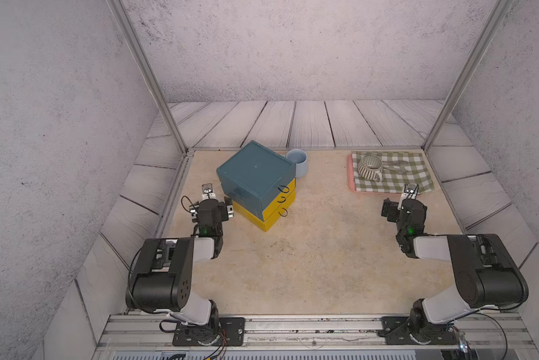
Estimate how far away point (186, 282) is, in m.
0.48
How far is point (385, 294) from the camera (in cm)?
81.5
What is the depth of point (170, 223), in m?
0.98
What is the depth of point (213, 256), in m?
0.69
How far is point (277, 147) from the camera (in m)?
1.28
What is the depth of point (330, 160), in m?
1.19
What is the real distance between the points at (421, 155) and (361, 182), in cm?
33.5
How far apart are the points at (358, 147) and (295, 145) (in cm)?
31.3
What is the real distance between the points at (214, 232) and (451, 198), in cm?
97.8
